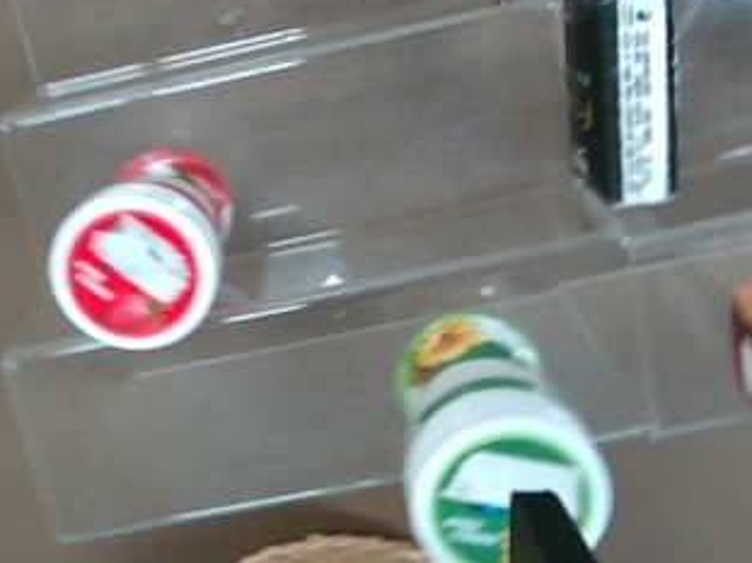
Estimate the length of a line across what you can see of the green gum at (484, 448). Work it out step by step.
True size ≈ 5.2 cm
Edges: (405, 489), (568, 406)
Size in the image = √((568 − 405)² + (489 − 406)²) = 183 px
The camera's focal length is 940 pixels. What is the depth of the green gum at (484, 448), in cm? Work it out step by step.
Depth = focal length × true size / size in the image = 940 × 5.2 / 183 = 26.7 cm
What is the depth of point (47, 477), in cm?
35.3
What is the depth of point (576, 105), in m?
0.348
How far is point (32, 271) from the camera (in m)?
0.493
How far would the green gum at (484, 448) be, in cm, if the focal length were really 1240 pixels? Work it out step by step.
Depth = focal length × true size / size in the image = 1240 × 5.2 / 183 = 35.2 cm
